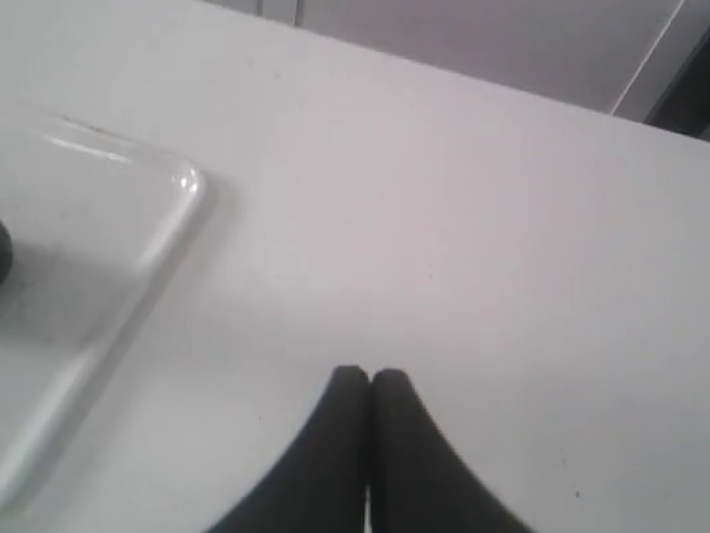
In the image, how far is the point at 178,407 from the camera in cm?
36.8

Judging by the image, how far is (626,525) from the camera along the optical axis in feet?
1.204

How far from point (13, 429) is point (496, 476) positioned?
25.8cm

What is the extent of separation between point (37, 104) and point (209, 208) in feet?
0.522

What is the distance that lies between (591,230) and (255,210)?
0.254 meters

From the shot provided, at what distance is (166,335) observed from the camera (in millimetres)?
393

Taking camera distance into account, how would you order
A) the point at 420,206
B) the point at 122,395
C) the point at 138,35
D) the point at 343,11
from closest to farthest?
the point at 122,395 < the point at 420,206 < the point at 138,35 < the point at 343,11

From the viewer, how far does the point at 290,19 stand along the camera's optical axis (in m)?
1.109

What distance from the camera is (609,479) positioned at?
1.251 ft

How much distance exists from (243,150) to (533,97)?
0.899 ft

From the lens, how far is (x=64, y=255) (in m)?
0.413

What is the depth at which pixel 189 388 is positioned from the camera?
37.5 centimetres

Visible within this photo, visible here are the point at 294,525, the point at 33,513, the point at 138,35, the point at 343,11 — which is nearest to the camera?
the point at 294,525

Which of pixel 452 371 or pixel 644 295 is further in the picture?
pixel 644 295

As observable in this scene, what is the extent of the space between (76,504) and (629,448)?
12.10 inches

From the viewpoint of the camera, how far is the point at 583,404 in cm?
40.8

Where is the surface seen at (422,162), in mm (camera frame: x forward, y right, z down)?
(517, 53, -83)

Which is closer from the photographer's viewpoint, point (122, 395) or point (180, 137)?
point (122, 395)

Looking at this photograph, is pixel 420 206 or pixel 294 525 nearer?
pixel 294 525

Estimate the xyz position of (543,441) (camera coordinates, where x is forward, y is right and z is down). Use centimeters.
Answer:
(38.9, 11.1, 10.3)

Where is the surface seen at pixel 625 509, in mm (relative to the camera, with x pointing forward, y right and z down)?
(372, 152, 137)

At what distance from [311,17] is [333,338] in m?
0.833

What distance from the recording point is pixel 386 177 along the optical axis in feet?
1.644
